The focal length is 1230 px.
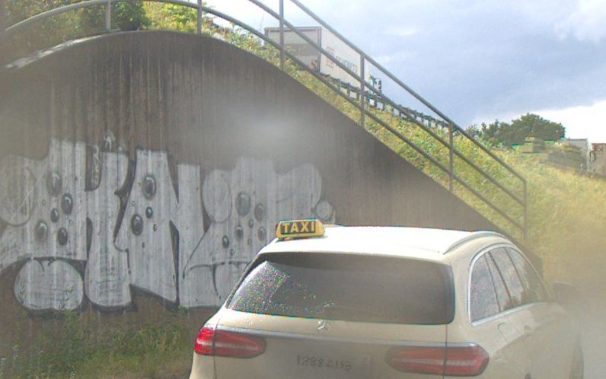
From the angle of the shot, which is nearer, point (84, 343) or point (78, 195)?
point (84, 343)

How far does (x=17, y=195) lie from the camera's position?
1279 cm

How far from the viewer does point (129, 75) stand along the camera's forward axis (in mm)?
14649

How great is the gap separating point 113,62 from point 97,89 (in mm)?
452

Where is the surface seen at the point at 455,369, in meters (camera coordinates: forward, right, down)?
(6.23, 0.76, 0.86)

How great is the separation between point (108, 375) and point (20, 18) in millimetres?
5290

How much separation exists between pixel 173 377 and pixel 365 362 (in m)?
5.29

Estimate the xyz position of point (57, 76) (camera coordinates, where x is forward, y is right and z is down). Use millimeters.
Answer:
(13524, -2721, -1195)

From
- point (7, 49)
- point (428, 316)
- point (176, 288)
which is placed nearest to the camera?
point (428, 316)

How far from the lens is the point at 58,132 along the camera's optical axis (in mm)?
13447

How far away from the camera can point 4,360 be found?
1125 centimetres

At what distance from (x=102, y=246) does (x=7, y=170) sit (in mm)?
1737

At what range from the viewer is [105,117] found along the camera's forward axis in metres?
14.3

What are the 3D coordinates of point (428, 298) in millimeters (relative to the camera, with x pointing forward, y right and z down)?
(6379, 642, 536)

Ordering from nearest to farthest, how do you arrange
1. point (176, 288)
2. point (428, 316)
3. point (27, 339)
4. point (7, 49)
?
point (428, 316) < point (27, 339) < point (7, 49) < point (176, 288)

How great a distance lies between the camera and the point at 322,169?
17.8 m

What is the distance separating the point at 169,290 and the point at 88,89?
264 centimetres

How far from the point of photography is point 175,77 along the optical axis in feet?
50.7

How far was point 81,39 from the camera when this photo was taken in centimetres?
1459

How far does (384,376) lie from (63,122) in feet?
26.2

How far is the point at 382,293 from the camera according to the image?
21.1 ft

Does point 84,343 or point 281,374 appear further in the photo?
point 84,343

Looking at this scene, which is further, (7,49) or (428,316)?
(7,49)
